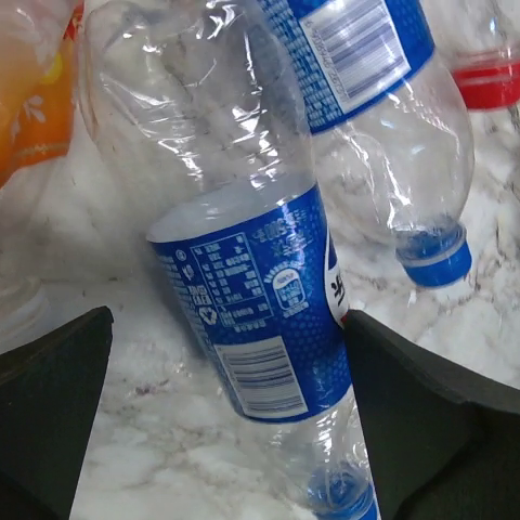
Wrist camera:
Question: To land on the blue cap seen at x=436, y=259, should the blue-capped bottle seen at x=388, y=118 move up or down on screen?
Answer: down

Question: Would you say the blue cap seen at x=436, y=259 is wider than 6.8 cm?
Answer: nope

